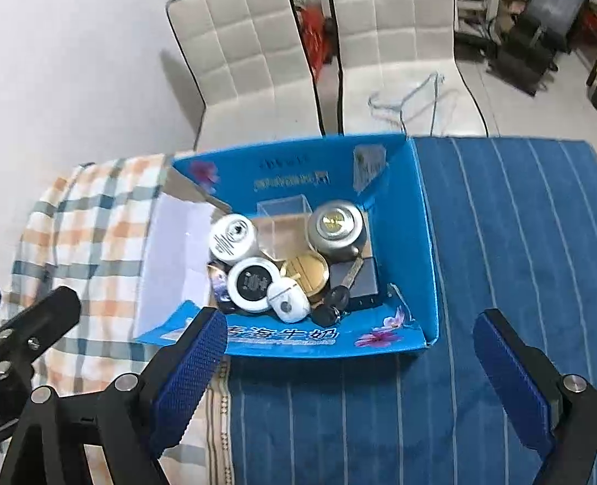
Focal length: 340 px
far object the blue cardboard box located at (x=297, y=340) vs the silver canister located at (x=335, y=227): silver canister
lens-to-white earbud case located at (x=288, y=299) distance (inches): 15.3
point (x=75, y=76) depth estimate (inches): 27.2
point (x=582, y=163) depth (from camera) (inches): 15.8
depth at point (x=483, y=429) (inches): 12.5
